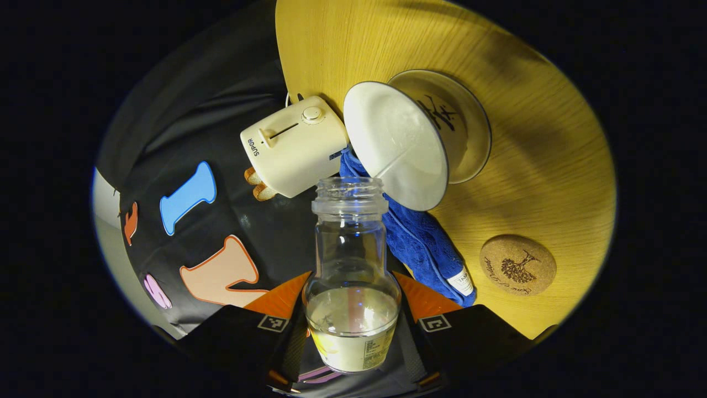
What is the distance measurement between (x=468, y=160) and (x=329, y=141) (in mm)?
230

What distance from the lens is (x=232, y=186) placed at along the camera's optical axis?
0.444 metres

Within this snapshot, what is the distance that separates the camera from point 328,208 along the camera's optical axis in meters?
0.090

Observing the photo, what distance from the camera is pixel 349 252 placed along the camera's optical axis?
91mm

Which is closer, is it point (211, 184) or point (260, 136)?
point (260, 136)

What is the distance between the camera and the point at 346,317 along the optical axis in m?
0.075

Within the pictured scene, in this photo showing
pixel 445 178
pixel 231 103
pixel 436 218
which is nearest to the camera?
pixel 445 178

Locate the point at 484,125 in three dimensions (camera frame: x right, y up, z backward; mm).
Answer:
(84, 55, -79)

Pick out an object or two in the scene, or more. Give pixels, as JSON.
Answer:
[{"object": "bare coaster", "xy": [517, 265]}, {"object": "water bottle", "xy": [352, 265]}, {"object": "open teacup", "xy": [395, 144]}]

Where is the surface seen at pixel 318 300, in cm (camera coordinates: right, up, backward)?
(-1.9, -6.3, -8.4)

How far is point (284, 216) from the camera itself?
1.457ft

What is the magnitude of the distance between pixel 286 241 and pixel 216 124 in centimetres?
61.0

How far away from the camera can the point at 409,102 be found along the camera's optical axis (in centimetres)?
6.4

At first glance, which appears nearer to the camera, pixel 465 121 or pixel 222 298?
pixel 465 121

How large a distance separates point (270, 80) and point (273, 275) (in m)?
0.858

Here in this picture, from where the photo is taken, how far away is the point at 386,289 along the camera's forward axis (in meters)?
0.088

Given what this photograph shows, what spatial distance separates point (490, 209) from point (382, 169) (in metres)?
0.116

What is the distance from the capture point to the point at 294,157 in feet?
0.875
